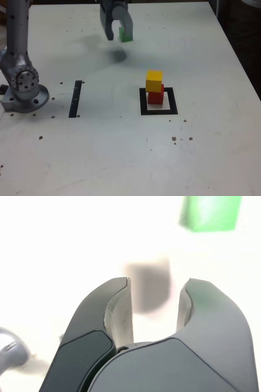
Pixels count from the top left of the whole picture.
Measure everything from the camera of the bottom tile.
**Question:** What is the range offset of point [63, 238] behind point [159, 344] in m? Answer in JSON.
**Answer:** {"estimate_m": 0.133}

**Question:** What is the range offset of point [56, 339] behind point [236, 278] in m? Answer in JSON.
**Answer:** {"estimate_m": 0.096}

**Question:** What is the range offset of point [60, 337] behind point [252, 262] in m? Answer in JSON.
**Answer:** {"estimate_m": 0.103}

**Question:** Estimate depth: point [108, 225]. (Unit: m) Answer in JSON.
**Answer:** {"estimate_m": 0.181}

